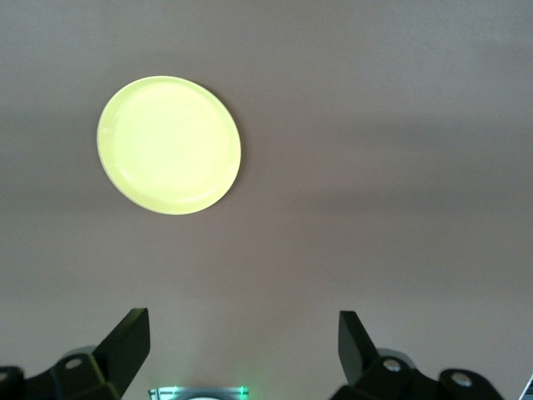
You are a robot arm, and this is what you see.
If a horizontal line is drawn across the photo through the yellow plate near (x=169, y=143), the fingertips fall below it.
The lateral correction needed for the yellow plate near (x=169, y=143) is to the left.
